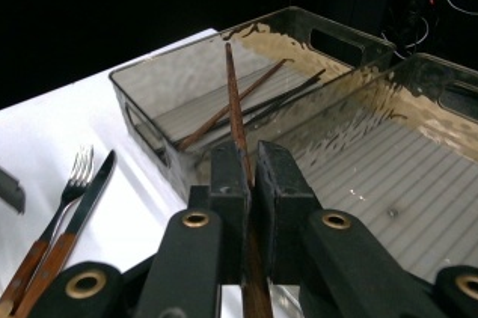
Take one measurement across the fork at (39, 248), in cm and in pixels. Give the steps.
True span ≈ 15.7 cm
Opposite edges: (11, 303), (93, 149)
Span in pixels = √((93 − 11)² + (303 − 149)²) = 174 px
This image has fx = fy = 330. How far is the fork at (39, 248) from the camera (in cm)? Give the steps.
Distance from the camera = focal length × true span / span in pixels = 330 × 15.7 / 174 = 29.8 cm
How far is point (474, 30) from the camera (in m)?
1.255
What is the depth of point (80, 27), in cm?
84.2
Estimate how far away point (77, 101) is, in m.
0.432
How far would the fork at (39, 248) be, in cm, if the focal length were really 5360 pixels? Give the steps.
Distance from the camera = focal length × true span / span in pixels = 5360 × 15.7 / 174 = 483.6 cm
